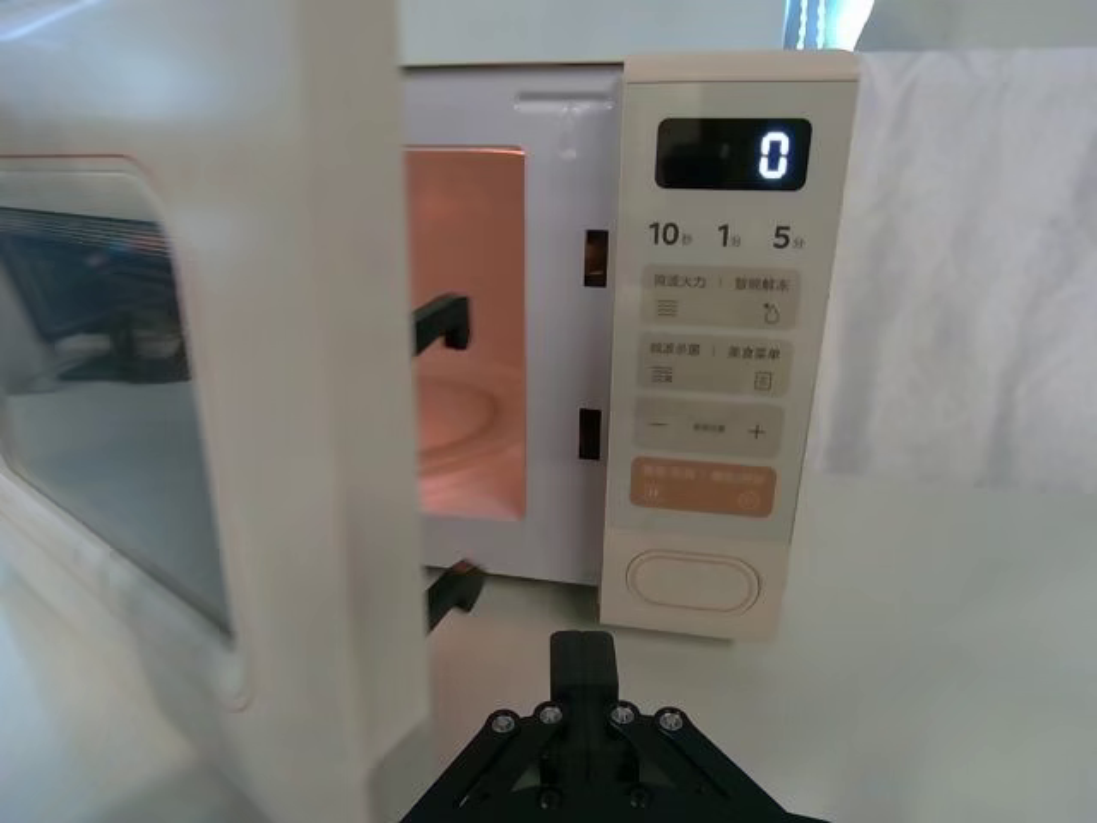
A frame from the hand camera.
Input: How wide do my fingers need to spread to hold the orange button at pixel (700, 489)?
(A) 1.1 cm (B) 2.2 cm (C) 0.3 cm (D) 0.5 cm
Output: B
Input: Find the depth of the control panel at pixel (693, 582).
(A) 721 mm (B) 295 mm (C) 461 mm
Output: B
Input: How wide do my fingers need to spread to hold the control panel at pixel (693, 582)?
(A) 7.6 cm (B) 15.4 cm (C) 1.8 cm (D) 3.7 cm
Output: A
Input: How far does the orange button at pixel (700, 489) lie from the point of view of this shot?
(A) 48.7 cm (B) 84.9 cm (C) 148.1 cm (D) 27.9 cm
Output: D
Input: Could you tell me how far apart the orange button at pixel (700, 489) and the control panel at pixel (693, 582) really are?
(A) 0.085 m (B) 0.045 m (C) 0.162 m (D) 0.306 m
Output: B
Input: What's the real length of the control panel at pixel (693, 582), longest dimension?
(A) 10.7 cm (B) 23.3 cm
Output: B
